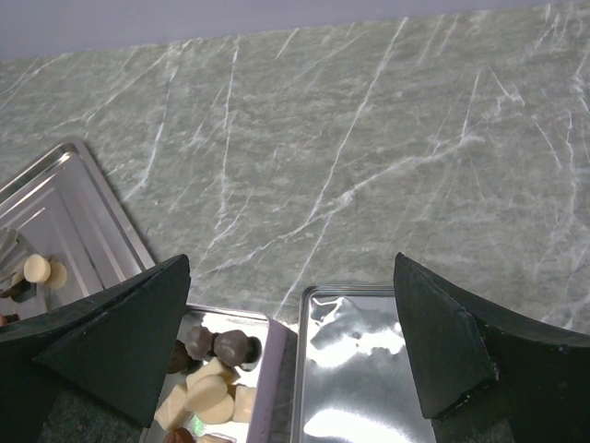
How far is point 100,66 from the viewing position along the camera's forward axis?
60.1 cm

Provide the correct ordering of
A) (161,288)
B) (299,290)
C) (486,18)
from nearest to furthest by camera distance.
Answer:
(161,288), (299,290), (486,18)

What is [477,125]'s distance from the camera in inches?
14.81

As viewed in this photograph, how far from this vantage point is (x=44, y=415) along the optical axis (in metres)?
0.069

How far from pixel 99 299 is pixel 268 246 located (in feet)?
0.922

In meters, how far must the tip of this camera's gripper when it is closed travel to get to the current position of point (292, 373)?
0.202

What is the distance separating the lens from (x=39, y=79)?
0.633 metres

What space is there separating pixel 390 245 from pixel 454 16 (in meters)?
0.318

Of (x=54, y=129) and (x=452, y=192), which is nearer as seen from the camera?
(x=452, y=192)

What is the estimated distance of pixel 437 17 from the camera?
0.457 metres

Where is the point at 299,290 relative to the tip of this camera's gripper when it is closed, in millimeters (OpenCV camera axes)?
(2, 49, 198)

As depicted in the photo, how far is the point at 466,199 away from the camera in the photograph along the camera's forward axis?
1.131 feet

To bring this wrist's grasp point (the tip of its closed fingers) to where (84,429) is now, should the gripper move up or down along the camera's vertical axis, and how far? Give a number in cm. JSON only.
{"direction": "down", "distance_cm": 2.9}

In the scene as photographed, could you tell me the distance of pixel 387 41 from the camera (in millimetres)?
460

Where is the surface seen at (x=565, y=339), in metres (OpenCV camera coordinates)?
(0.047, 0.021, 0.064)

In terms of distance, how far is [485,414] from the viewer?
7.4 centimetres

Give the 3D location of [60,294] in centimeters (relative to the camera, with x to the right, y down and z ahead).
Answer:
(-28.2, 8.7, 41.6)

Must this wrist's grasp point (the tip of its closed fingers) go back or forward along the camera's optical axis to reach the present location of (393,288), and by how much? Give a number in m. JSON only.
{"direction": "forward", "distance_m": 0.175}

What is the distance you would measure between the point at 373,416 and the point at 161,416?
18.2cm

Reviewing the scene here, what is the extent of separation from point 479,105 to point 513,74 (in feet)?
0.181

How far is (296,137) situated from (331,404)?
0.929ft

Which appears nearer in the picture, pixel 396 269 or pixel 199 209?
pixel 396 269

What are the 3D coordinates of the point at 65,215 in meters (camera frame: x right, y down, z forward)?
(-0.310, -0.006, 0.469)

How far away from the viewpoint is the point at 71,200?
0.478 m

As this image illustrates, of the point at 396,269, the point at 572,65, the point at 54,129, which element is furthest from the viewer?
the point at 54,129

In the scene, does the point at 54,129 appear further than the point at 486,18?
Yes

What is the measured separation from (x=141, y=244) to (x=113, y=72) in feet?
1.127
